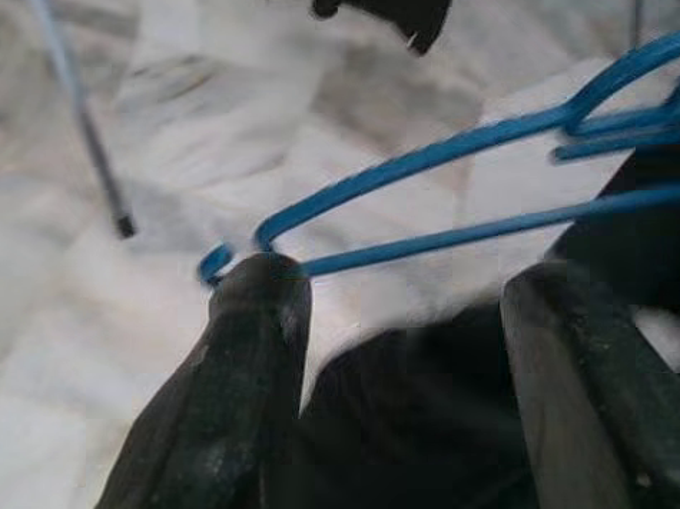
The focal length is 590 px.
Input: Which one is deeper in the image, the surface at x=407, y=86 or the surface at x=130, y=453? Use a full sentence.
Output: Comparing the surface at x=130, y=453 with the surface at x=407, y=86, the object at greater depth is the surface at x=407, y=86.
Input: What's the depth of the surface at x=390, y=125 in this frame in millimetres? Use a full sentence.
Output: The depth of the surface at x=390, y=125 is 1032 mm.
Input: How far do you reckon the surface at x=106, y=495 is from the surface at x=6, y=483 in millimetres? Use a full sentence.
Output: Measured in 3D, the distance from the surface at x=106, y=495 to the surface at x=6, y=483 is 767 mm.
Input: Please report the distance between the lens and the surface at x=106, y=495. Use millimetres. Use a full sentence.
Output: Along the camera's viewing axis, the surface at x=106, y=495 is 62 mm out.
